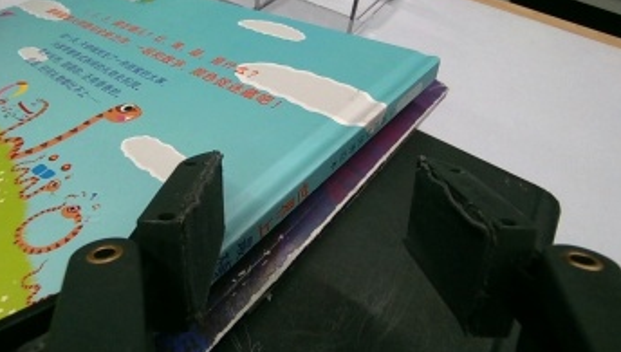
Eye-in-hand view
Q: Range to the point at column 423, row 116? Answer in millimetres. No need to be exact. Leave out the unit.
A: 180
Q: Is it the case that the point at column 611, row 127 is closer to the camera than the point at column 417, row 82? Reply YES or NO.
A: NO
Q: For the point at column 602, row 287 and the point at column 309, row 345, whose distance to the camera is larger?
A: point at column 309, row 345
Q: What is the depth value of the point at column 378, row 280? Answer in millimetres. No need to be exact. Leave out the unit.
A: 131
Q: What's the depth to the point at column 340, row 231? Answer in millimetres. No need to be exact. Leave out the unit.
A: 142
